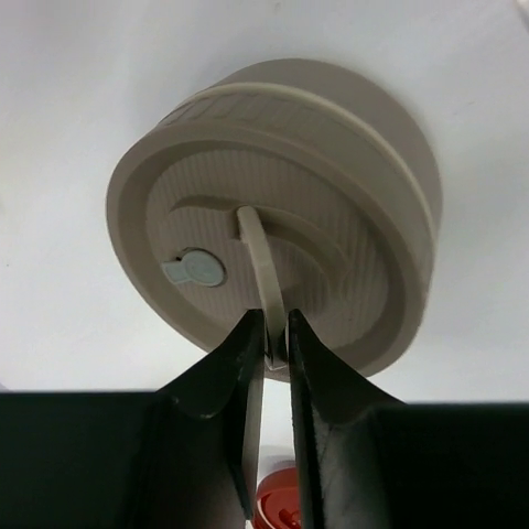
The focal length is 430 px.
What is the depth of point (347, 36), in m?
0.148
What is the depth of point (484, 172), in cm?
15.9
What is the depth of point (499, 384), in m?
0.222
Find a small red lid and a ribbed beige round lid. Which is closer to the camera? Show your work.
Small red lid: pixel (277, 495), depth ≈ 36.9 cm
Ribbed beige round lid: pixel (299, 140), depth ≈ 11.1 cm
Compare the depths: 11.1 < 36.9
Closer to the camera: ribbed beige round lid
